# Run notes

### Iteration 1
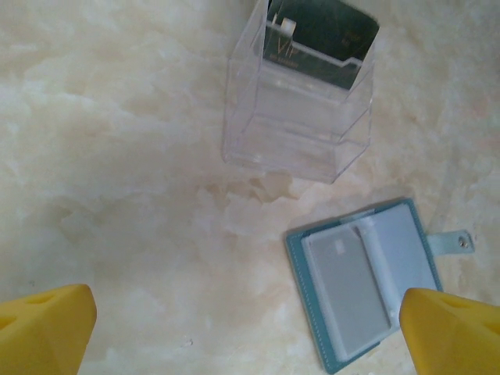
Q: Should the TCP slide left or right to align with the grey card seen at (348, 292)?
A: Going by the photo, right.

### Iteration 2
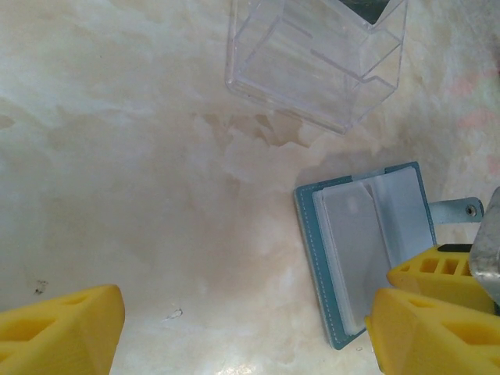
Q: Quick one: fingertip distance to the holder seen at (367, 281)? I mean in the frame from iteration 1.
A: About 0.189 meters from the holder seen at (367, 281).

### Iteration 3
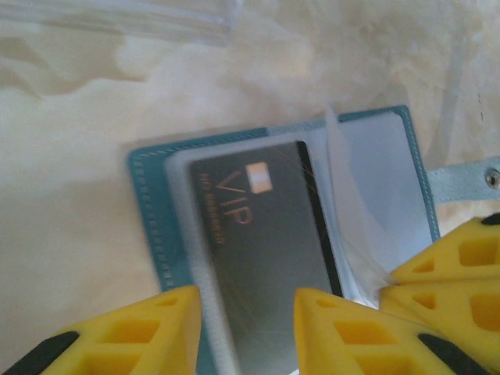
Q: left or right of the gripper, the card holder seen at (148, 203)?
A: The card holder seen at (148, 203)? left.
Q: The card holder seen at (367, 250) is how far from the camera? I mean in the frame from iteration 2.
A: Roughly 0.212 meters.

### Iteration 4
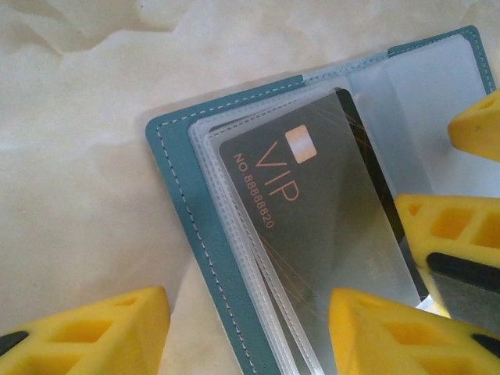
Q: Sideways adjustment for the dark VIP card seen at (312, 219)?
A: 0.021 meters to the right or so.
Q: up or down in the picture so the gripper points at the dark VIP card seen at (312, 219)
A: Up, in its own frame.
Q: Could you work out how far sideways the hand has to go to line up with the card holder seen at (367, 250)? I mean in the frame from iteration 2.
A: About 0.084 meters to the right.
